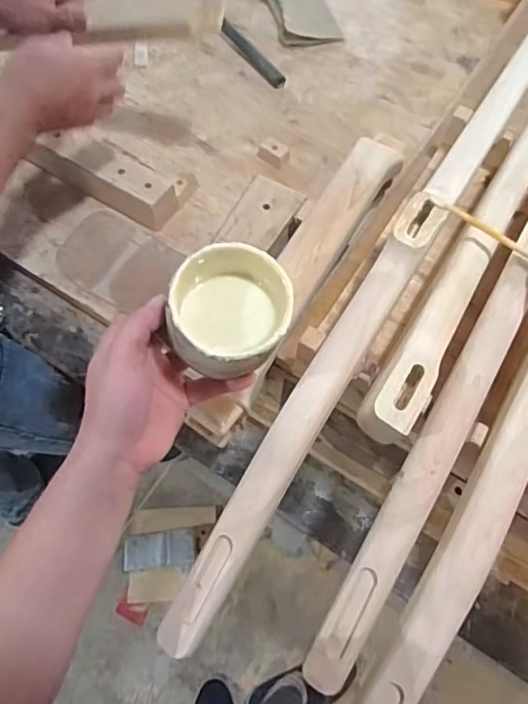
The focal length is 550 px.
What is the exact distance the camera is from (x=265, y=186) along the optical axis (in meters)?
0.724

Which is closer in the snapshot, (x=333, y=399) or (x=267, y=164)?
(x=333, y=399)

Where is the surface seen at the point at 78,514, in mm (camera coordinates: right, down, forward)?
(-112, 98, 342)

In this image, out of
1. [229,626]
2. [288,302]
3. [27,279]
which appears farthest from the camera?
[229,626]

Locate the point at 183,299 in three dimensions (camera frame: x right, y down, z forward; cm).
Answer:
(-5.4, -3.6, 37.5)

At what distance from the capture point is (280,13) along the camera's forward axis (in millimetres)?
976

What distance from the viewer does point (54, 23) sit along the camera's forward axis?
26.71 inches

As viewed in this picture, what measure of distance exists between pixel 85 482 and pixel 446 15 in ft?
3.470

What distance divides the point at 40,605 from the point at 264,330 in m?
0.212

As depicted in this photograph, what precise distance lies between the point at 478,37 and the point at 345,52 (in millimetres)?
250

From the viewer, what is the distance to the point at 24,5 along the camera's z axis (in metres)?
0.687

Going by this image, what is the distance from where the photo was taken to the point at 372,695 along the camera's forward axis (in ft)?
1.237

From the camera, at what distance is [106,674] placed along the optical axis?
1.188m

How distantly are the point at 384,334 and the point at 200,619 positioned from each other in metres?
0.287

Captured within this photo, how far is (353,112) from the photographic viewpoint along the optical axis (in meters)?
0.884

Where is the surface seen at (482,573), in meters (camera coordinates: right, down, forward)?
(0.147, 0.148, 0.371)

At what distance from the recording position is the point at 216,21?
63.7 cm

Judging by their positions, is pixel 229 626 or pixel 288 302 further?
pixel 229 626

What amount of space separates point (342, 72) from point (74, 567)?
34.63 inches

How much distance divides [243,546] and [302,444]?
8.4cm

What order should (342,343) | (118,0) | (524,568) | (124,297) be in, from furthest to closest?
(118,0) > (524,568) > (342,343) > (124,297)

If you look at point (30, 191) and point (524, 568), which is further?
point (30, 191)

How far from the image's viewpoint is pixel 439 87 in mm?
914
